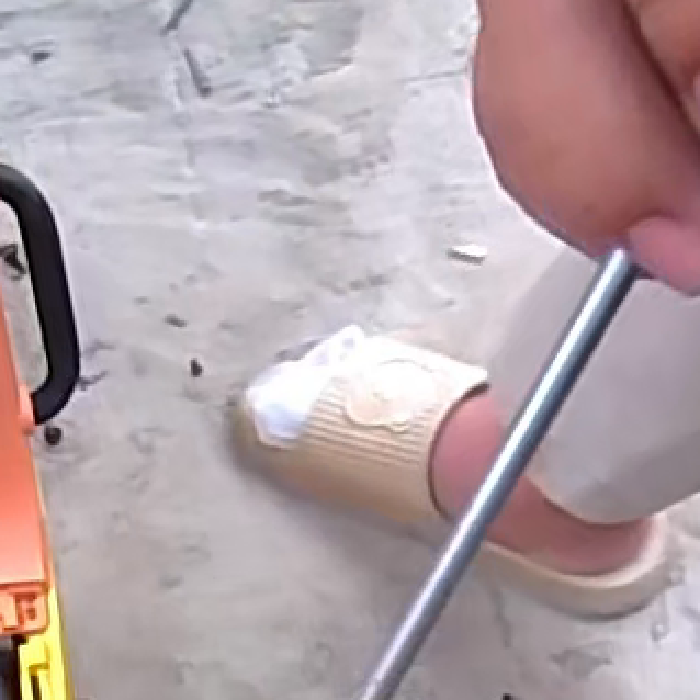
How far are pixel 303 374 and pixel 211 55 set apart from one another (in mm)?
327

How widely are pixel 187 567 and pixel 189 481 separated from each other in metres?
0.060

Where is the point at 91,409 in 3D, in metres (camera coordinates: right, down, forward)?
(-0.176, 0.040, 0.866)

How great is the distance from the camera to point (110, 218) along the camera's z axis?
37.24 inches

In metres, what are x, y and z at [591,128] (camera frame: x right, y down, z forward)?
(0.033, -0.030, 0.192)

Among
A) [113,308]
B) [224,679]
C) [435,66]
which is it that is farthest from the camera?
[435,66]

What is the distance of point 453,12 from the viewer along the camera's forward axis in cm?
107.8

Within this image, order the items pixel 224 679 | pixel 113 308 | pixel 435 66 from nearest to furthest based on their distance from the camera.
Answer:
pixel 224 679, pixel 113 308, pixel 435 66

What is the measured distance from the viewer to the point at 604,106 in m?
0.191

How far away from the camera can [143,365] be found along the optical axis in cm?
89.0

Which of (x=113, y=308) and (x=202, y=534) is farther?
(x=113, y=308)

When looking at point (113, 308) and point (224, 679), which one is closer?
point (224, 679)

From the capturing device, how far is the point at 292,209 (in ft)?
3.170

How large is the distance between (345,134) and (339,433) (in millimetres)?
289

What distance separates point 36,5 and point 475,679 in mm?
649

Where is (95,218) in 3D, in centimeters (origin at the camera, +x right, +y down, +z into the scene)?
(-18.6, -9.6, 94.6)

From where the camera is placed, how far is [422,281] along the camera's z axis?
0.935 m

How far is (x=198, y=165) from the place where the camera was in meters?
0.980

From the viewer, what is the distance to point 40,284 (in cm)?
63.2

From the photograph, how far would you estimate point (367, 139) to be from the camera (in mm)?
1008

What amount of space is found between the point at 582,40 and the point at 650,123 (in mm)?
15

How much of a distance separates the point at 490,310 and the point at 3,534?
15.56 inches
